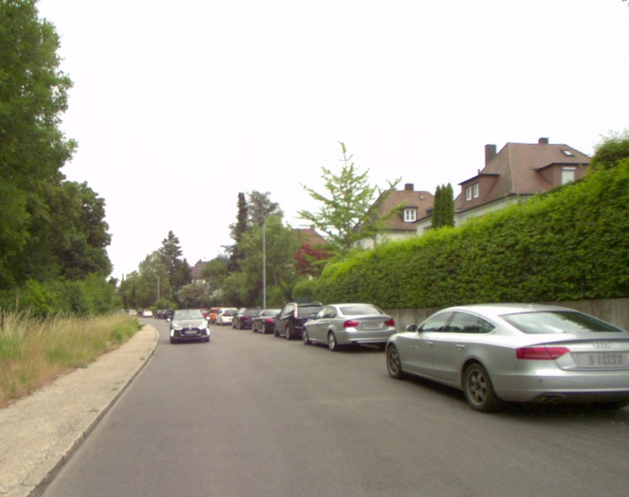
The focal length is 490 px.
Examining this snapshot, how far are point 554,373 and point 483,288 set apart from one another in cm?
800

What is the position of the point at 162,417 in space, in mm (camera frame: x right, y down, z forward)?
(-2235, 2478, 6640)

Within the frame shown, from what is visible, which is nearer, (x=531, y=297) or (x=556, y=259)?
(x=556, y=259)

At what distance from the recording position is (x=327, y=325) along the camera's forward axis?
596 inches

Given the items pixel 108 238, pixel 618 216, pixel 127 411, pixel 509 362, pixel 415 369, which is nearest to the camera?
pixel 509 362

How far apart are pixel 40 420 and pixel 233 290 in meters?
45.1

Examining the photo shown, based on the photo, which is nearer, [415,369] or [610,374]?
[610,374]

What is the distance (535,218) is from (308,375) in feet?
20.4

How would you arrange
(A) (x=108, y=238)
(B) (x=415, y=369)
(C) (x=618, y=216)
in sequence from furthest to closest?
1. (A) (x=108, y=238)
2. (C) (x=618, y=216)
3. (B) (x=415, y=369)

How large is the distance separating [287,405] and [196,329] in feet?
42.3

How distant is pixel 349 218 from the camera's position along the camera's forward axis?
3743cm

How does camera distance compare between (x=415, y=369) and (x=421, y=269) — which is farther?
(x=421, y=269)

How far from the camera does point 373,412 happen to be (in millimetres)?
7272

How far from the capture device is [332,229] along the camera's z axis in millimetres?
40648

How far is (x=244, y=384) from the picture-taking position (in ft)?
31.4

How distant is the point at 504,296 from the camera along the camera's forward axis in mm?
12949

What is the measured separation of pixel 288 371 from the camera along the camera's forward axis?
11.4m

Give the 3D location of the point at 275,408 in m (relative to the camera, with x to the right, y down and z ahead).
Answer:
(-0.63, 2.45, 7.32)

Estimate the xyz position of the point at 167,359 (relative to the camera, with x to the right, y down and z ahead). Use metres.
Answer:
(-4.57, 3.39, 14.26)

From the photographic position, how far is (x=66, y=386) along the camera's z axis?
332 inches

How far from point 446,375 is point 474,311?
23.2ft

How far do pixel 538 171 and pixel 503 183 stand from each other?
7.83ft

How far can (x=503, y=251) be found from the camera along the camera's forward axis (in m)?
13.6
